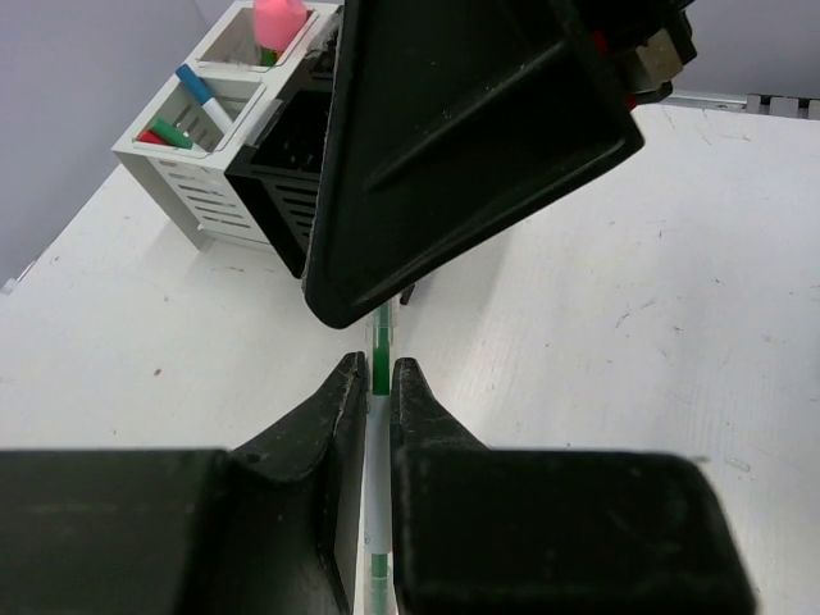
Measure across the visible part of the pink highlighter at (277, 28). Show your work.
Real size ≈ 3.6 cm
Edge pixels: (254, 28), (300, 28)
Apparent size = 300 - 254 = 46 px
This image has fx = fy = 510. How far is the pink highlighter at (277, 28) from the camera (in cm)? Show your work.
Depth = focal length * real size / apparent size = 510 * 3.6 / 46 = 39.9 cm
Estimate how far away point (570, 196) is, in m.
0.428
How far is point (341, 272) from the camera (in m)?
0.117
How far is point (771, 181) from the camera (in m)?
0.397
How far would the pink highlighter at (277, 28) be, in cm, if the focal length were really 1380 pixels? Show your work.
Depth = focal length * real size / apparent size = 1380 * 3.6 / 46 = 108.0 cm
